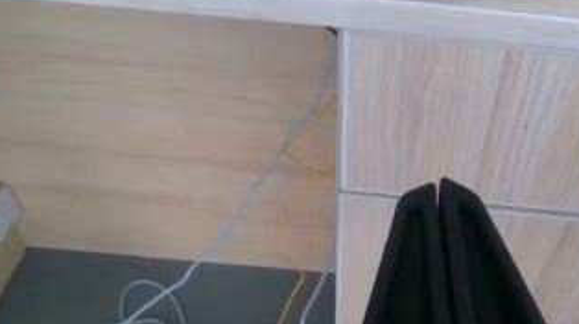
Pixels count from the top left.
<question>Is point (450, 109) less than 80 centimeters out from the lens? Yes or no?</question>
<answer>Yes</answer>
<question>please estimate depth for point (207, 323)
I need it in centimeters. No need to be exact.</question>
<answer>About 121 centimeters</answer>
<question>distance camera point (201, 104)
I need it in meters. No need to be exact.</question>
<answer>About 1.01 meters</answer>
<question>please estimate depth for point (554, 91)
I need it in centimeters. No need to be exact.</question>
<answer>About 32 centimeters</answer>
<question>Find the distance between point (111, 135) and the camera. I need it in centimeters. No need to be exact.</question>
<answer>About 109 centimeters</answer>
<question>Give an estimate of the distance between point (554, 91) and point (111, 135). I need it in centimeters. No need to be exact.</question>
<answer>About 89 centimeters</answer>
